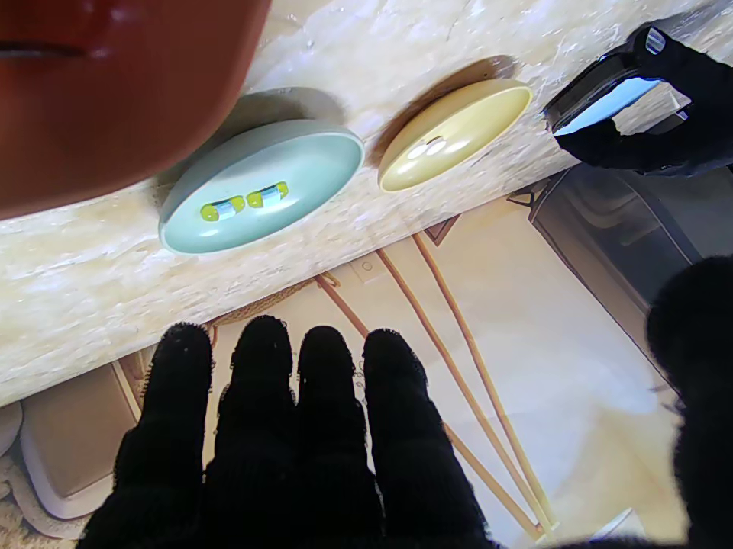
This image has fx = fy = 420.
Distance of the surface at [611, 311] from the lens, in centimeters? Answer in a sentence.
The surface at [611, 311] is at a depth of 73.1 cm.
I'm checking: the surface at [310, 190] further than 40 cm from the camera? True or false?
False
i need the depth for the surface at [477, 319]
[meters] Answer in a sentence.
In camera coordinates, the surface at [477, 319] has a depth of 0.623 m.
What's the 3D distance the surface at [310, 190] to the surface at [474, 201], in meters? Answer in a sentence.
In the real scene, the surface at [310, 190] and the surface at [474, 201] are separated by 0.476 m, point to point.
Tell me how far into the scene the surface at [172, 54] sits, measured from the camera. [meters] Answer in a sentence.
Measured from the camera, the surface at [172, 54] is 0.081 m away.
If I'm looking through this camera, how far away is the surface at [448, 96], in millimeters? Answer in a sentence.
Measured from the camera, the surface at [448, 96] is 220 mm away.
